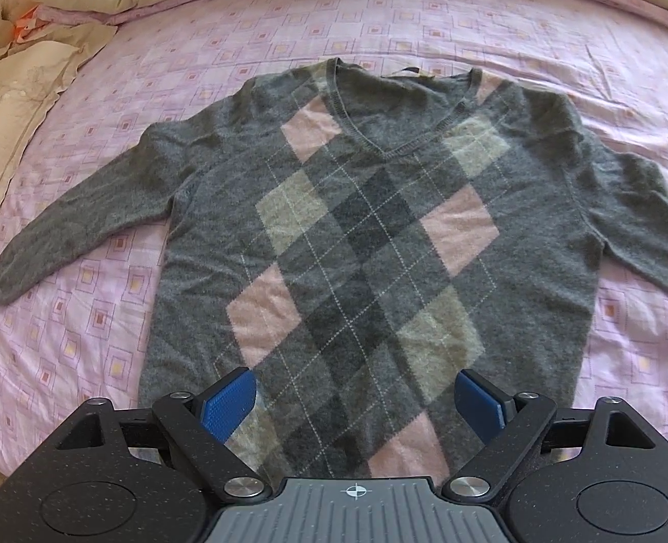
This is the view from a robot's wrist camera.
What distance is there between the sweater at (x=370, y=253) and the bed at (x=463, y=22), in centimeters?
38.2

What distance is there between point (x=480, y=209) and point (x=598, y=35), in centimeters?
41.7

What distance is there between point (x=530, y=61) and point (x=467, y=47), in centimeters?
8.1

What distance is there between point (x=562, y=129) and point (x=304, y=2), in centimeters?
44.3

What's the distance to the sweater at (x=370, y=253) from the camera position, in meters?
0.317

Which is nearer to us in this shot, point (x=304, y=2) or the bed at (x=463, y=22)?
bed at (x=463, y=22)

